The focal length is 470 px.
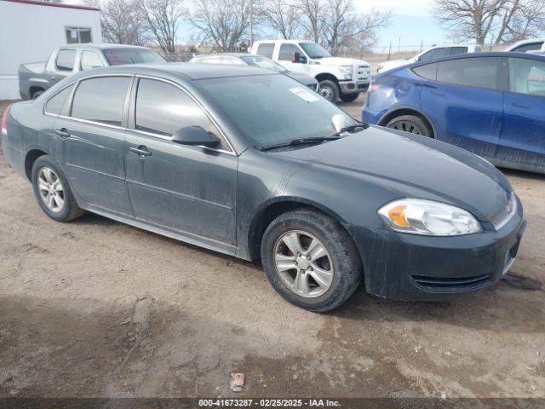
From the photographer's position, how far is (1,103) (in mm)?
16359

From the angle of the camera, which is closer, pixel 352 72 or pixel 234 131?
pixel 234 131

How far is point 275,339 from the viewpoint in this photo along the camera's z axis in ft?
9.72

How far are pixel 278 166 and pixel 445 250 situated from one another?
47.2 inches

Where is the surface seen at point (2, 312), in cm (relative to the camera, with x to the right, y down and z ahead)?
(-191, 77, 332)

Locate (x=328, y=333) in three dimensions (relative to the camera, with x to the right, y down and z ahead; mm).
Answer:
(359, 830, 3012)

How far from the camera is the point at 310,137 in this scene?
366 centimetres

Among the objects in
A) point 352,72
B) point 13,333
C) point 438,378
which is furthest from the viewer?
point 352,72

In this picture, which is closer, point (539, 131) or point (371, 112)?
point (539, 131)

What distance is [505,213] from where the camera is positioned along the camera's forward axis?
3.12 m

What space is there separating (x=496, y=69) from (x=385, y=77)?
4.88 feet

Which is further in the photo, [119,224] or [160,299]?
[119,224]

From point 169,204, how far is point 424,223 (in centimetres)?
198

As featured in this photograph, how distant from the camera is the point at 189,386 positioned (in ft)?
8.47

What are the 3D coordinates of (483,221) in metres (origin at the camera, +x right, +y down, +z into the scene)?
(1.30, 0.10, 2.89)

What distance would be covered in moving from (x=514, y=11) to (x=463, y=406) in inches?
1634

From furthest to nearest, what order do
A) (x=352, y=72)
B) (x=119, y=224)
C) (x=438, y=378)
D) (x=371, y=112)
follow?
(x=352, y=72) → (x=371, y=112) → (x=119, y=224) → (x=438, y=378)

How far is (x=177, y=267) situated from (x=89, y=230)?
1.34m

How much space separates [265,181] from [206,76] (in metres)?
1.23

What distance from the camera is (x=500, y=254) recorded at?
9.49 ft

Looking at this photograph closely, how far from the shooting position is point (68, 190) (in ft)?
15.1

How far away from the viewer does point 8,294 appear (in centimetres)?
356

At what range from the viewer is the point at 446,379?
8.52ft
